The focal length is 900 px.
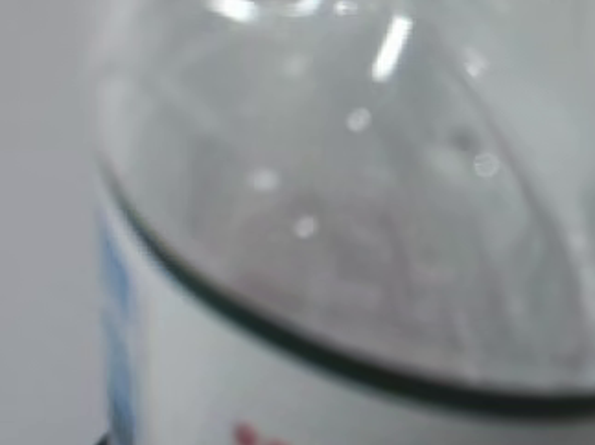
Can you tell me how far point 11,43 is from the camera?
0.327 m

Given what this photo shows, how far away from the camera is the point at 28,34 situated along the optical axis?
1.076ft

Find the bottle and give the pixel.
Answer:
[461, 258]

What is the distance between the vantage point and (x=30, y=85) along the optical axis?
1.070ft

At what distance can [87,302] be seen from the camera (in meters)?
0.321

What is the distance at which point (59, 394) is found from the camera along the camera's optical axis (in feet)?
1.041

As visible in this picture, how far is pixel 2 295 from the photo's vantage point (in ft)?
1.046

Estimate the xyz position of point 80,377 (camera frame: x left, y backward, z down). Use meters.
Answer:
(0.076, -0.318, 0.054)

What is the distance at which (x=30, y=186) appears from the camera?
323 mm

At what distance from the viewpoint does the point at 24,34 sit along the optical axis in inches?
12.91
